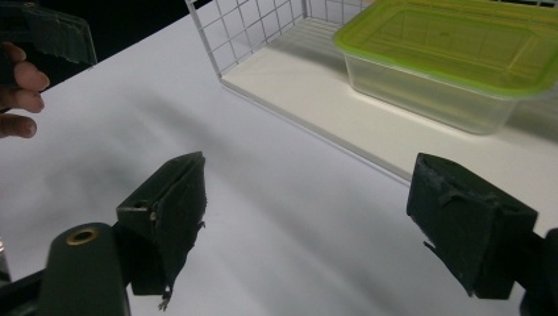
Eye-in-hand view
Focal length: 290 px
In this image, the depth of point (94, 129) is roughly 33.5 cm.
The camera is separated from point (550, 150) by 19.2 cm.
From the camera's viewpoint, the closer of point (313, 69) and point (556, 174) is point (556, 174).
Point (375, 238) sits 19.2 cm from the camera.
From the lens, point (457, 86) is about 18.5 cm away.
From the lens, point (253, 79) is about 31.5 cm away.
